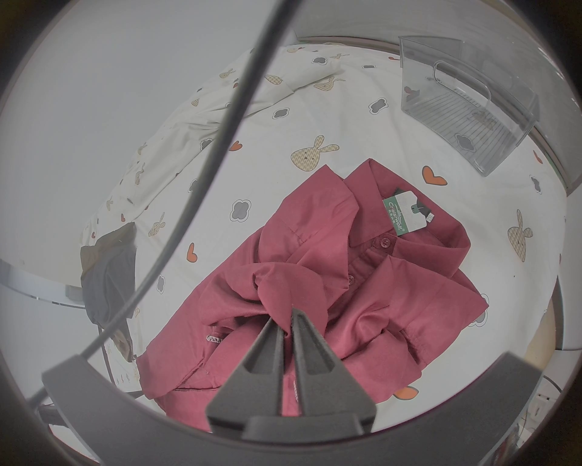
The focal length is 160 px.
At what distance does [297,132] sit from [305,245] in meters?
0.246

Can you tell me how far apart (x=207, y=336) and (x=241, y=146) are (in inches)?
15.36

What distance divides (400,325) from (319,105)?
0.427m

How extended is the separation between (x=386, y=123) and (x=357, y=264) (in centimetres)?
25.9

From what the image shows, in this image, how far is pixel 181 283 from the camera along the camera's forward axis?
278 mm

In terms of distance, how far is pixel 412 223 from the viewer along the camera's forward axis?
160 mm

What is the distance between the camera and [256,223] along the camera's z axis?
25.4 centimetres

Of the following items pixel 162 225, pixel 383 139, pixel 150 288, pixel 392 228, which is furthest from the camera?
pixel 162 225

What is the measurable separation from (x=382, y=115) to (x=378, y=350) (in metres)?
0.366

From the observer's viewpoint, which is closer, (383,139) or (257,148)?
(383,139)

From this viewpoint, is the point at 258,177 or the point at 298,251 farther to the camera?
the point at 258,177

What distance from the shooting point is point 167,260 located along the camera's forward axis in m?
0.315

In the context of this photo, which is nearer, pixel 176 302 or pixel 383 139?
pixel 383 139

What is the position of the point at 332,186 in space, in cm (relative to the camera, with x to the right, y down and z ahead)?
(5.2, -5.8, 18.9)

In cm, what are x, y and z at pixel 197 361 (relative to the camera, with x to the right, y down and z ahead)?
(-15.1, 20.8, 18.7)

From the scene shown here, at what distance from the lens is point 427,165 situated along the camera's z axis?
0.183 meters

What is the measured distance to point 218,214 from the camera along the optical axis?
0.961ft

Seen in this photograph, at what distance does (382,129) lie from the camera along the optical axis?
0.224m

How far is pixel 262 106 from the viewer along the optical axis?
351 millimetres

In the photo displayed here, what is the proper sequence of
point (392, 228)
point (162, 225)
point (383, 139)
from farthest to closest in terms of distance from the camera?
point (162, 225) > point (383, 139) > point (392, 228)

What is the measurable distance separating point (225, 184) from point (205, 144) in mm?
222

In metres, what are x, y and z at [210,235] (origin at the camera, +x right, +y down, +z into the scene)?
(-0.154, 0.005, 0.283)

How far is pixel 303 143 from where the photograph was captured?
0.273 meters
